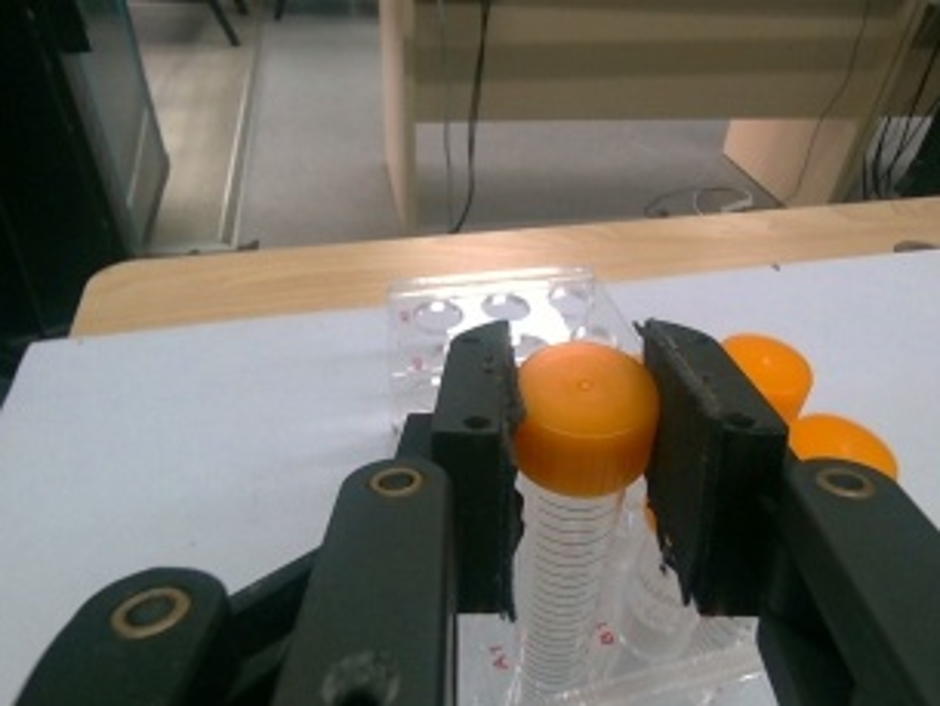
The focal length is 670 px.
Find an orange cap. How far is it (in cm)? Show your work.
Position in the image: (584, 442)
Endpoints: (526, 416), (655, 423)
Apparent size = √((655 − 526)² + (423 − 416)²) = 129 px
Physical size ≈ 1.9 cm
Depth = focal length × physical size ÷ apparent size = 670 × 1.9 ÷ 129 = 9.9 cm
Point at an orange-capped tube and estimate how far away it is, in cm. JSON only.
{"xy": [827, 436], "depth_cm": 10.9}
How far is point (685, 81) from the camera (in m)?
1.49
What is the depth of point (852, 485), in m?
0.07
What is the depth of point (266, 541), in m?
0.24
